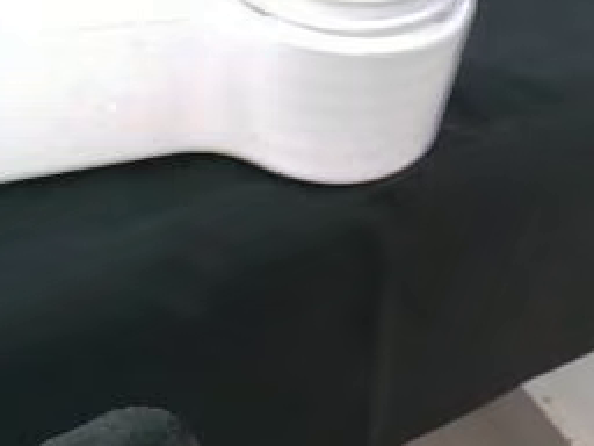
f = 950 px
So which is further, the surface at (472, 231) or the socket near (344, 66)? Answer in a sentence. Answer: Of the surface at (472, 231) and the socket near (344, 66), the one sitting further away is the surface at (472, 231).
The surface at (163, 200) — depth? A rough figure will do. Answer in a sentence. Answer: The distance from the camera to the surface at (163, 200) is 23 cm.
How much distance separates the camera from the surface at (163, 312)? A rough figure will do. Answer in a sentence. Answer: The distance between the lens and the surface at (163, 312) is 22 cm.
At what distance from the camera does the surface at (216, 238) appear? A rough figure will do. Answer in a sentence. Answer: Looking through the camera, the surface at (216, 238) is about 22 cm away.
